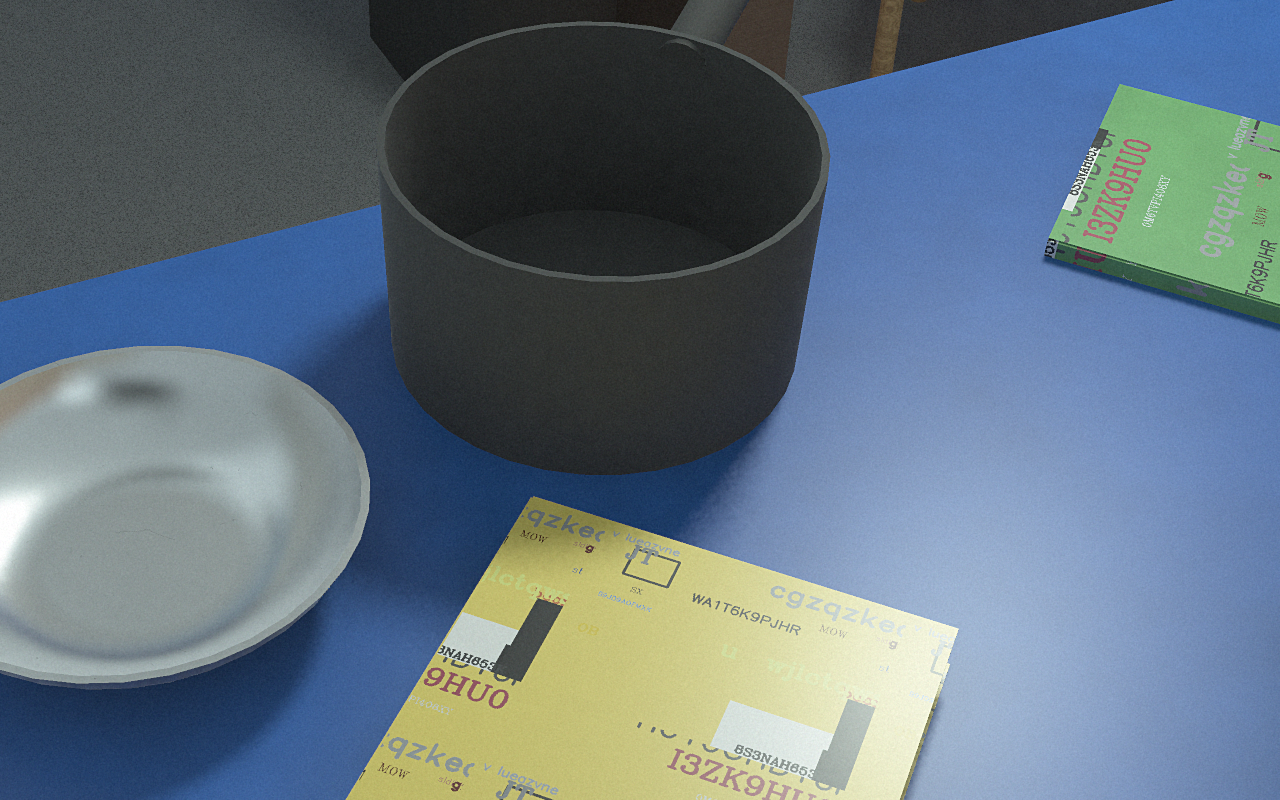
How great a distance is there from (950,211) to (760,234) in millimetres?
107

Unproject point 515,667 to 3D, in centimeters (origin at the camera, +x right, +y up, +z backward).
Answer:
(-4.1, -8.7, -63.0)

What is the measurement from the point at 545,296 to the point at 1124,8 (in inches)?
92.14

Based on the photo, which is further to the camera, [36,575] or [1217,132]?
[1217,132]

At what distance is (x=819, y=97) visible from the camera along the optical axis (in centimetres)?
92.7

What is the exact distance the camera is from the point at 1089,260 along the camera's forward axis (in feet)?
2.738

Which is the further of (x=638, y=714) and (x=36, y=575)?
(x=36, y=575)

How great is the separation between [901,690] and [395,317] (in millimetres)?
247

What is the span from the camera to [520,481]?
72.2 centimetres

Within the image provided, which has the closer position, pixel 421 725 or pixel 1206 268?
pixel 421 725

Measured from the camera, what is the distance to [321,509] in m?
0.684

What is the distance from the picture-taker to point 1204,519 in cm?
72.6

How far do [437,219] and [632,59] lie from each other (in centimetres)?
10.4

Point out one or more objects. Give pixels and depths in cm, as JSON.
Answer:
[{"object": "pot", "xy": [600, 199], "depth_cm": 84.0}]

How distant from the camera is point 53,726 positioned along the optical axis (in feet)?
2.056

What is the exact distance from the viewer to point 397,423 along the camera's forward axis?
742 millimetres

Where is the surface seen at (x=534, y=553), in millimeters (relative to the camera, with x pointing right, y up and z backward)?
(-37, -53, -668)

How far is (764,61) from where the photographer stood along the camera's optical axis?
7.380 feet
